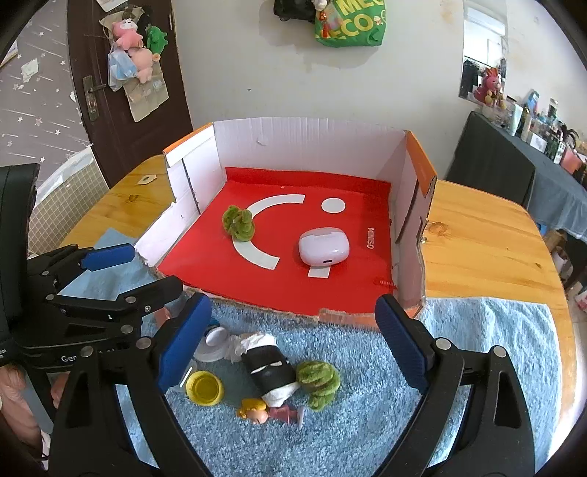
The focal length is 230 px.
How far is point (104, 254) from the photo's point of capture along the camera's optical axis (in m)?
0.153

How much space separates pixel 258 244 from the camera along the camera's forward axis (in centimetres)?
25.9

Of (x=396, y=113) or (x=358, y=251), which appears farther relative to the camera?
(x=396, y=113)

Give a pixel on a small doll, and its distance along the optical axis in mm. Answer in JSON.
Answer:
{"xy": [256, 410], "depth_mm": 123}

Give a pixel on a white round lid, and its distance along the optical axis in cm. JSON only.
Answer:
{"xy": [212, 342], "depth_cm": 16.4}

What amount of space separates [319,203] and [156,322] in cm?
25.0

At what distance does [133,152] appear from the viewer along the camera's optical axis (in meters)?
1.028

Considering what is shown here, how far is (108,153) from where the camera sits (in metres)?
0.852

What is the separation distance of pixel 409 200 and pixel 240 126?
0.244 meters

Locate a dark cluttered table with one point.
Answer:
[513,172]

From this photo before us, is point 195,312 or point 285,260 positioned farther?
point 285,260

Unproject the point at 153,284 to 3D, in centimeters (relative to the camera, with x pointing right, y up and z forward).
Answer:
(-9.2, -3.3, 12.8)

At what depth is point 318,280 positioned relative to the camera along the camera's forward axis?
0.711ft

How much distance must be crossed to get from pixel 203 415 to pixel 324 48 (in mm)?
1372

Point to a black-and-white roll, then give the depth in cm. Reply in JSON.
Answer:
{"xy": [271, 370], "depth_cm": 14.3}

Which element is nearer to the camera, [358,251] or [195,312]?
[195,312]

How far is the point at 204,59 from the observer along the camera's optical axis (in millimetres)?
1067

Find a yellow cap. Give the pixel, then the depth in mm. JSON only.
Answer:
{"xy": [203, 386], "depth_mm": 145}

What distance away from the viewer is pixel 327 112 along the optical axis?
3.766 feet

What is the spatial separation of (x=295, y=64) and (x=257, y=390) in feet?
4.446

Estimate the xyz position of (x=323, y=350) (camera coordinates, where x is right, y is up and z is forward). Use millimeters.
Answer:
(26, -97, 170)

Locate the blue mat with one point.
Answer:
(476,341)

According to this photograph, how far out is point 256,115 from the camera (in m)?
1.288
